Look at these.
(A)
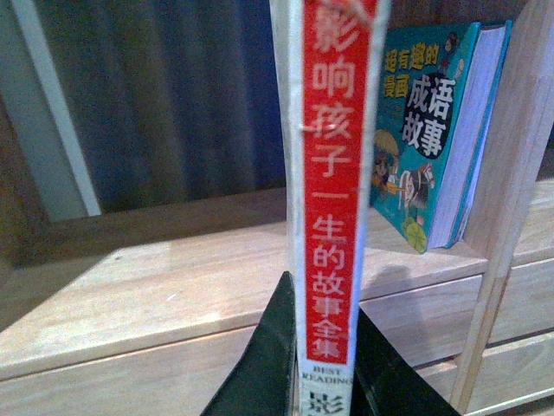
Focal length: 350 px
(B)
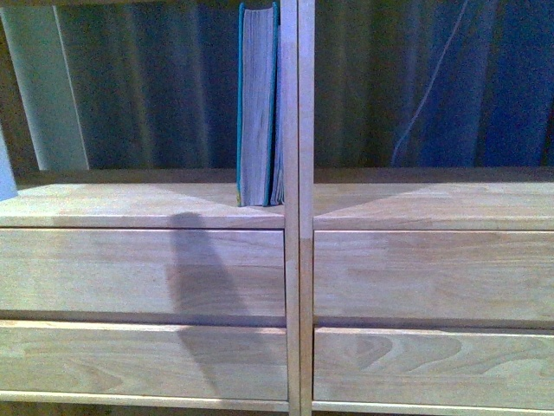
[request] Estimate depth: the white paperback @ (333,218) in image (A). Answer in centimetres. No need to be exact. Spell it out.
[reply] Five centimetres.
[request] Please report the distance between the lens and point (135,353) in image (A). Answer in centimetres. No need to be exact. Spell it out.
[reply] Thirty-three centimetres.
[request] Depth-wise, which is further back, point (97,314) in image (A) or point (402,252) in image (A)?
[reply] Point (402,252) in image (A).
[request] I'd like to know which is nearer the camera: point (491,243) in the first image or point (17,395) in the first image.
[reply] Point (17,395) in the first image.
